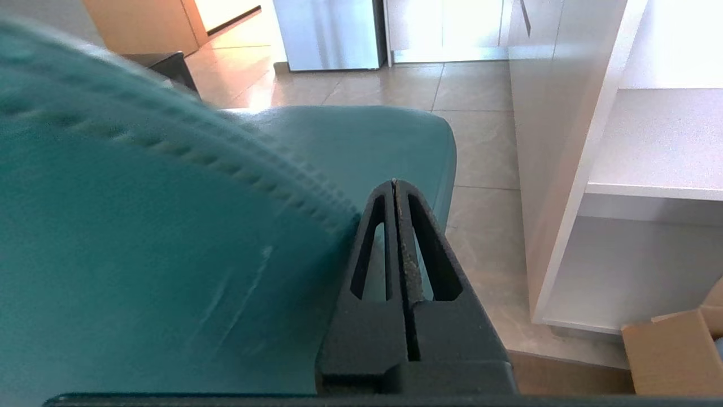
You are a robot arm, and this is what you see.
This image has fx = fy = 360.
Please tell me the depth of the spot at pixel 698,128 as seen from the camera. 1.9 feet
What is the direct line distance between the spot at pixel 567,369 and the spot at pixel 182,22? 11.4 feet
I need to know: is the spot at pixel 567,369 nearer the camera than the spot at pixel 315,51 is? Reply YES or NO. YES
